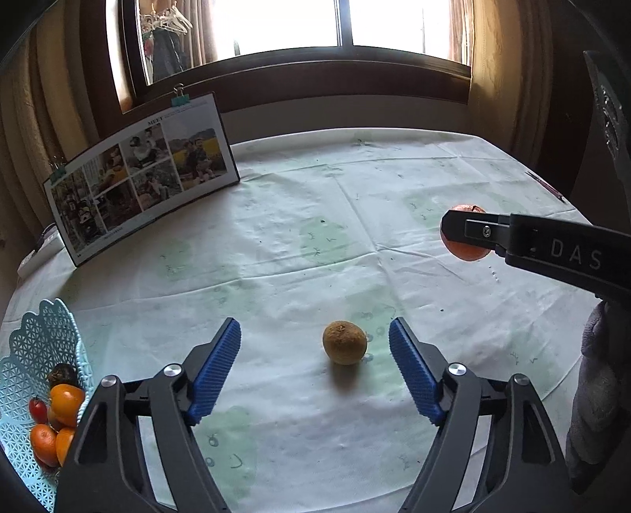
If a cursor that belongs on the brown kiwi sat on the photo calendar instead, which way would it be off, left or right?
(A) left
(B) right
A
If the brown kiwi rolls and bumps the photo calendar, does the photo calendar get pushed right or left as the camera sees it?
(A) right
(B) left
B
Sweeping upward from the bottom border of the picture, would the photo calendar be reached after the brown kiwi?
(A) no
(B) yes
B
